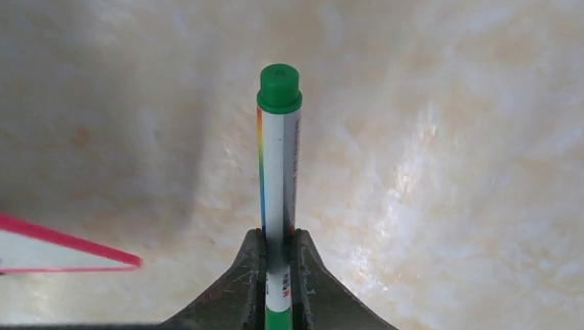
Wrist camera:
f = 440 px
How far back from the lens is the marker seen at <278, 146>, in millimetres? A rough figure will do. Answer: 107
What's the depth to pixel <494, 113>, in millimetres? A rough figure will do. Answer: 258
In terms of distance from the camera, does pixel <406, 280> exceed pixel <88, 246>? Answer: Yes
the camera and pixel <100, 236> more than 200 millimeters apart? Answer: Yes
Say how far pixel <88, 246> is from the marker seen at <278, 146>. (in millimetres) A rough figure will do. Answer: 161
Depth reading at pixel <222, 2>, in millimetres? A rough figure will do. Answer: 271
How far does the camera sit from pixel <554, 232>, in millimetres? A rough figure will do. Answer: 268
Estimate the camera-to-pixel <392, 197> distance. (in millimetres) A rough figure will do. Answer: 280
